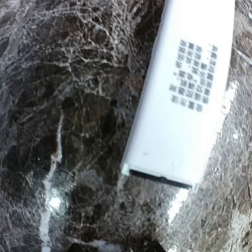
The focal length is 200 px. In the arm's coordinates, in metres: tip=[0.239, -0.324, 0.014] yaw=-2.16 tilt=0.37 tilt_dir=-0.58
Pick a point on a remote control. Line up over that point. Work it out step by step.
Remote control: at (180, 96)
Where the gripper would land: (115, 249)
Gap right in the picture ≈ 0.023 m
Gap up in the picture ≈ 0.070 m
Picture right, in the arm's axes = (cos(yaw), sin(yaw)) = (cos(-2.16), sin(-2.16)) = (-0.556, -0.831)
Picture up, in the arm's axes = (-sin(yaw), cos(yaw)) = (0.831, -0.556)
Move = gap right × picture right + gap up × picture up = 0.023 × (-0.556, -0.831) + 0.070 × (0.831, -0.556) = (0.045, -0.058) m
Goal = tip + move = (0.239, -0.324) + (0.045, -0.058) = (0.284, -0.382) m
Distance to move = √(0.045² + (-0.058)²) = 0.073 m
Lined up to begin with (within 0.02 m)? 0.073 ≥ 0.02, so no
